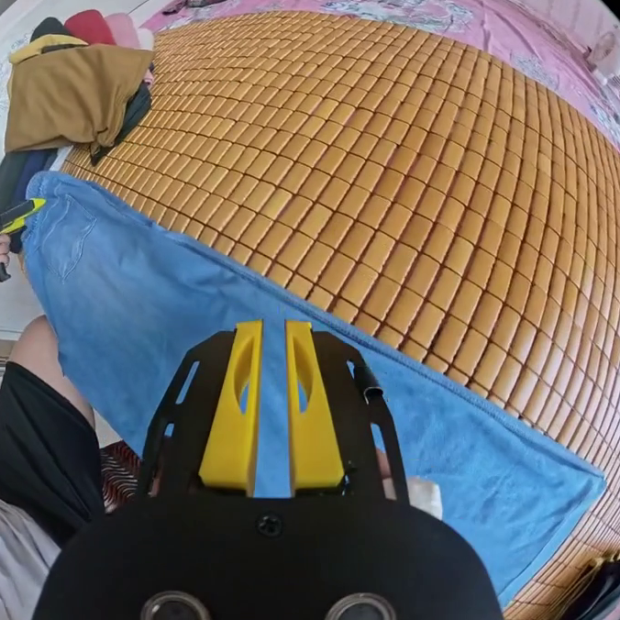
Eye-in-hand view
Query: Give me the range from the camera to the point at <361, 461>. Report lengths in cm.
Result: ~6.1 cm.
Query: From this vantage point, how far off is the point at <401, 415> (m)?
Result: ~0.229 m.
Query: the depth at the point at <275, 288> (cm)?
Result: ~26.7 cm.
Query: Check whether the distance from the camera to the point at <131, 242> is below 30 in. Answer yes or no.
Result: Yes.
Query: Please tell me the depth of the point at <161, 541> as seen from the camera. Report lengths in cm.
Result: ~3.3 cm.
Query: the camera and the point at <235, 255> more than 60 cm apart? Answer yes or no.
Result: No.
